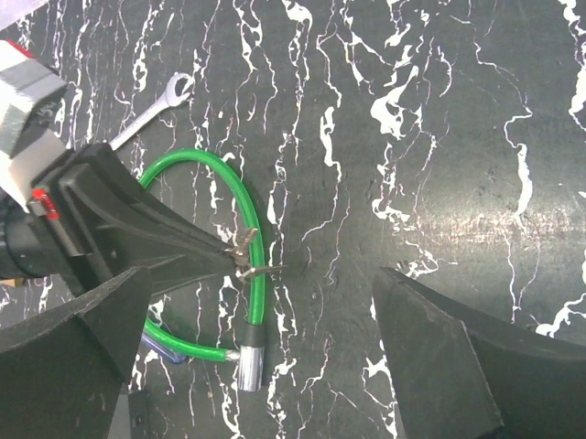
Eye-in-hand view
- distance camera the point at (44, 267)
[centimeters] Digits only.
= 25
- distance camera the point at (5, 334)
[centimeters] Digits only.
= 8
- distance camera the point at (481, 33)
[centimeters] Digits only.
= 30
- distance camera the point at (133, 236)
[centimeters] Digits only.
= 25
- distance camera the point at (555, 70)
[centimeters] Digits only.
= 28
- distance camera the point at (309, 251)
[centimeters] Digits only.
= 35
